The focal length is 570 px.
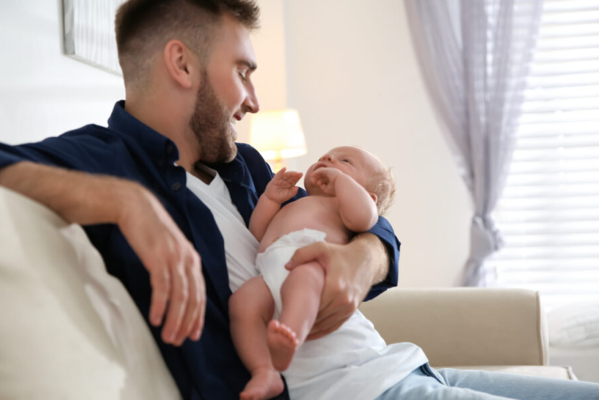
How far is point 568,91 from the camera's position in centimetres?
399

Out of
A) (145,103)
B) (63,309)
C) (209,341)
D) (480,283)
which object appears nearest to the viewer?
(63,309)

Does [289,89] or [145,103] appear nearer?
[145,103]

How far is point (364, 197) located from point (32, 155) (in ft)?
2.33

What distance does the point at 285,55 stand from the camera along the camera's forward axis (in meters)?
4.21

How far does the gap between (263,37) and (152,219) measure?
11.8ft

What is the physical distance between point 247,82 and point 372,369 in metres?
0.83

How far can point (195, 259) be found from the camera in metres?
0.82

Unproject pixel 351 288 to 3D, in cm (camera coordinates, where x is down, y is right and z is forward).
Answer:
(18, 10, 115)

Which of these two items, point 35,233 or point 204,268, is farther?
point 204,268

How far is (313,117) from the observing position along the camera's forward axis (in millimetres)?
4364

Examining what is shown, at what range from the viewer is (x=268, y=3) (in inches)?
165

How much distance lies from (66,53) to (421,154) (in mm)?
2698

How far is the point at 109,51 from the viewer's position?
249 cm

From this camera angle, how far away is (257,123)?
3.41 m

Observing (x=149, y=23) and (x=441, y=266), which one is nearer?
(x=149, y=23)

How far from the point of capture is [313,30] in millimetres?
4354

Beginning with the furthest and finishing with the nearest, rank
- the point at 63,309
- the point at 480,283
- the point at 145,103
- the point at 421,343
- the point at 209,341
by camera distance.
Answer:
the point at 480,283, the point at 421,343, the point at 145,103, the point at 209,341, the point at 63,309

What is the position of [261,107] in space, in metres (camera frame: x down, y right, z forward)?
(-0.68, -0.28, 4.23)

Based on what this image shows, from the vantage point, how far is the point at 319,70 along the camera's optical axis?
14.3ft

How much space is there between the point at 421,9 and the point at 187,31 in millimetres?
3039

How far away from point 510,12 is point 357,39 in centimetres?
106

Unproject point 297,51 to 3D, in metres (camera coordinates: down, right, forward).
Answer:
(-1.14, -0.02, 4.39)
